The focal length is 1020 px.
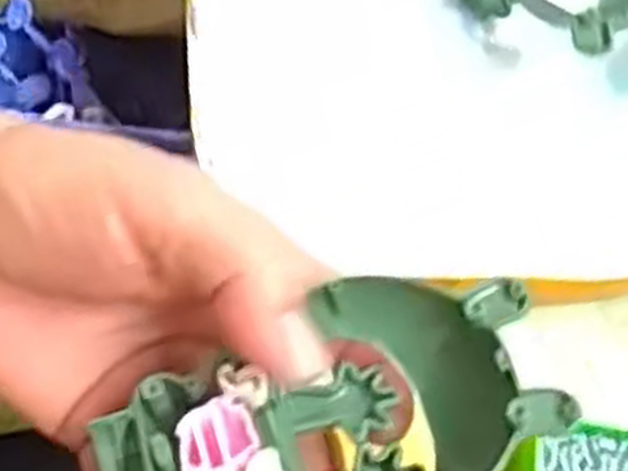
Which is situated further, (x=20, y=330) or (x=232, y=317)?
(x=20, y=330)

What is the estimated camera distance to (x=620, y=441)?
29.8 centimetres

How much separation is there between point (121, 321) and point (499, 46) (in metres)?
0.158

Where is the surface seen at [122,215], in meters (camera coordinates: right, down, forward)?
(-0.042, -0.004, 0.221)

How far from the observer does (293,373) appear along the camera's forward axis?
0.699 ft

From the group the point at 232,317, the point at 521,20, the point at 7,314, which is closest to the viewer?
the point at 232,317

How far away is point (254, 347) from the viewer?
21.4 centimetres

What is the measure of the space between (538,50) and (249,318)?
0.170 m

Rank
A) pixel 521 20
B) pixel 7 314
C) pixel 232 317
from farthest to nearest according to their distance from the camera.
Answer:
pixel 521 20 > pixel 7 314 > pixel 232 317

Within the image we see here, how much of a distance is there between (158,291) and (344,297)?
0.045 m

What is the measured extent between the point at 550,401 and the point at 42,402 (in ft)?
0.397

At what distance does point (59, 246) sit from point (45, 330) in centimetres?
3.5

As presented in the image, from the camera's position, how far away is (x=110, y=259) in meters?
0.225

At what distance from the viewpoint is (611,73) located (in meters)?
0.341

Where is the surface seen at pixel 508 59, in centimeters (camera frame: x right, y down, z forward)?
(6.3, -5.7, 33.8)

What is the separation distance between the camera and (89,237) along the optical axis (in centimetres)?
22.2

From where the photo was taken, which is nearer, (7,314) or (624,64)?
(7,314)

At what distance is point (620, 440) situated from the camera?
298 mm

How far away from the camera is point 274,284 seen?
0.217m

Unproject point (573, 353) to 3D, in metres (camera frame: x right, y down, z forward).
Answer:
(0.084, 0.039, 0.342)

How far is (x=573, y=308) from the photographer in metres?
0.341

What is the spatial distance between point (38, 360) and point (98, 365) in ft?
0.050

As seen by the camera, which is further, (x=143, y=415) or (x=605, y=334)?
(x=605, y=334)
